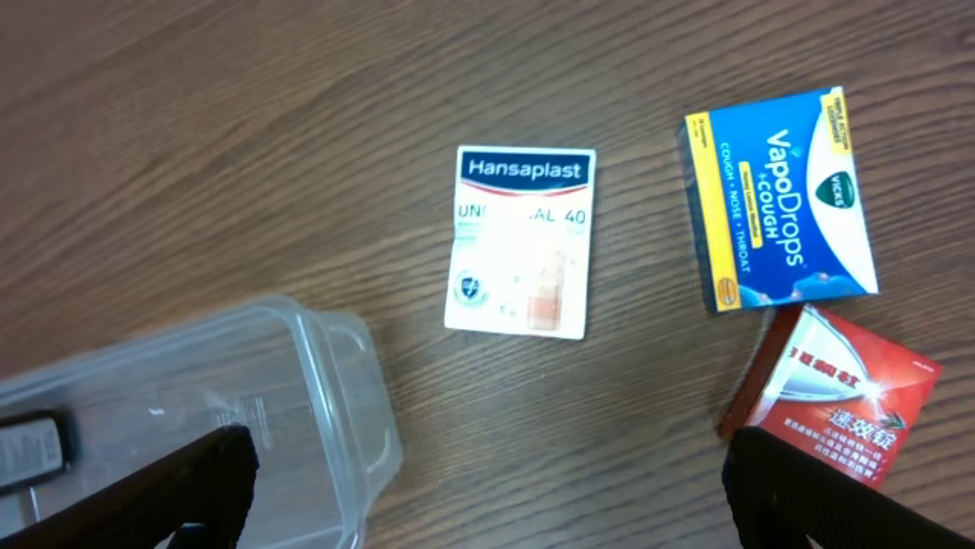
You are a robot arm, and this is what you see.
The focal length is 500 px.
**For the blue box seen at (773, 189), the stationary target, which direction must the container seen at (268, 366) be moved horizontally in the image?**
right

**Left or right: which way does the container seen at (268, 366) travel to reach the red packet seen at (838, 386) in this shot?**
right

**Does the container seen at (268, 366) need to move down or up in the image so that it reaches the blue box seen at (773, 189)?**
up

